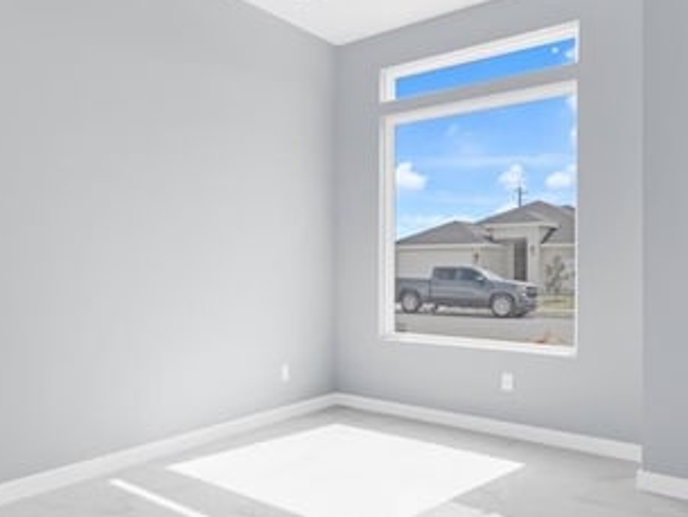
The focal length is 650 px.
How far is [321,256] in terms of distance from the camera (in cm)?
538

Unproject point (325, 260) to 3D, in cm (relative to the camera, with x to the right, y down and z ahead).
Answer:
(-17, 2, 544)

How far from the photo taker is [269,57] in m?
4.84

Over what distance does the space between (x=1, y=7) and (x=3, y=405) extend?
1.97 metres

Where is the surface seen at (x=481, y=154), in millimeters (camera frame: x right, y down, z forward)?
(997, -772, 4938)

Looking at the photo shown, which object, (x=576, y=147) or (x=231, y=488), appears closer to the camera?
(x=231, y=488)

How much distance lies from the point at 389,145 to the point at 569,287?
1.78 metres

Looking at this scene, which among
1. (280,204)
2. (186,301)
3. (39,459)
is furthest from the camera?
(280,204)

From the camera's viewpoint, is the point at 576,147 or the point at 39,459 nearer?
the point at 39,459

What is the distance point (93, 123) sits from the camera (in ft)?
11.6

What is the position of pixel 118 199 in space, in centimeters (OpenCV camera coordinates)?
(-132, -34, 369)

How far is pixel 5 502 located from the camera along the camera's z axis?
3081 millimetres

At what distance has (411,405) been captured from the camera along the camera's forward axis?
5.06 meters

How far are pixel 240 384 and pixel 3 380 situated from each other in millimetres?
1746

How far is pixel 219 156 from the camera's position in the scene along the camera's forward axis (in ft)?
14.4

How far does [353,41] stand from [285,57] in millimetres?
739

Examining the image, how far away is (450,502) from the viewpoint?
335 centimetres

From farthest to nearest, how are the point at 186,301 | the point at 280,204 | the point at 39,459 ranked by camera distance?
the point at 280,204 > the point at 186,301 > the point at 39,459

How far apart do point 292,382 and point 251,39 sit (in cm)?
258

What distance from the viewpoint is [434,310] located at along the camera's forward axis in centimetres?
521

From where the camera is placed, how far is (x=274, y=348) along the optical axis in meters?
4.87

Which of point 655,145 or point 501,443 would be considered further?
point 501,443

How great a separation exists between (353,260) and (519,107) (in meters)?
1.74
